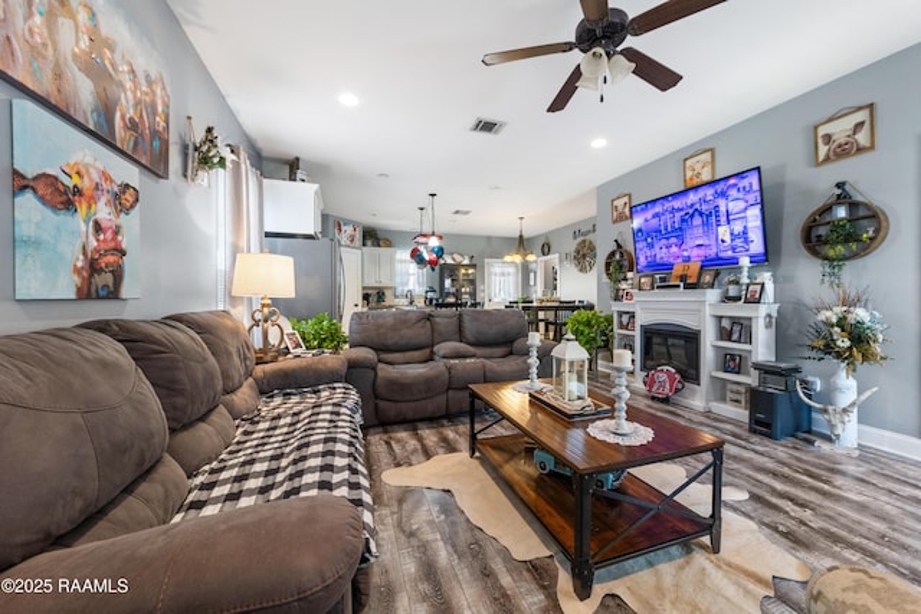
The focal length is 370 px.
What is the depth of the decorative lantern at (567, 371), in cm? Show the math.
Edges: (570, 332), (570, 402)
True size ~ 36.5 cm
Size in the image = 402 - 332 = 70 px
Depth = focal length * true size / size in the image = 370 * 36.5 / 70 = 192.9 cm
